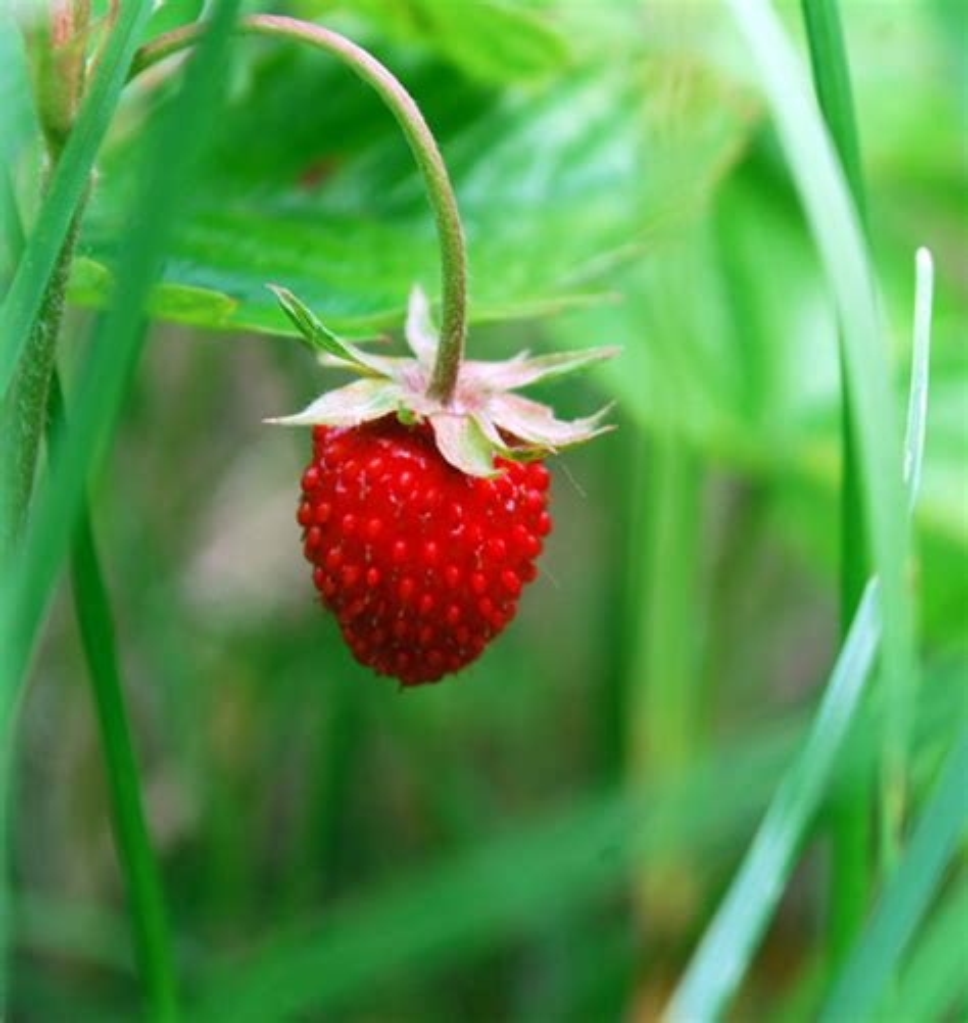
Between the star-shaped calyx and the green leaf at <378, 207>, which is at greater depth?
The green leaf
How far from the camera would you say the blade of grass at <119, 766> is? Round it.
12 centimetres
How long is the ripe strawberry at <427, 497> in actual size? Round it.
2 centimetres
length the star-shaped calyx please
Round it.
2 centimetres
